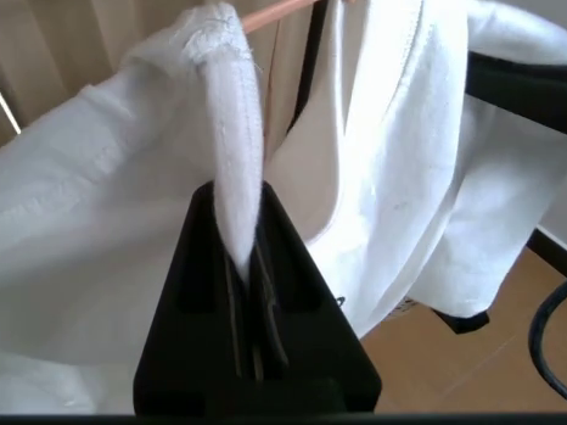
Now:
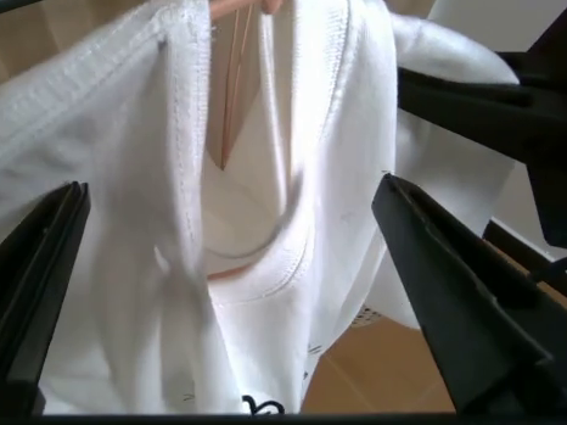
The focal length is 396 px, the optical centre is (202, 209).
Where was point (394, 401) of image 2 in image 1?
[409, 399]
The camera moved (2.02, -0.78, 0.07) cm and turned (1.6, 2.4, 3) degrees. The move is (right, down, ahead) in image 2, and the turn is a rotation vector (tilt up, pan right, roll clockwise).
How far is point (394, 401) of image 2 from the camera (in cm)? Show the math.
Match in image 1: (409, 399)
Lens distortion: small
Corrected for the turn = (409, 399) rotated by (-1.6, -2.4, -3) degrees = (401, 398)
Shift in x = 401 - 394 = 7 px, too small to triangulate
Estimated depth: about 113.1 cm
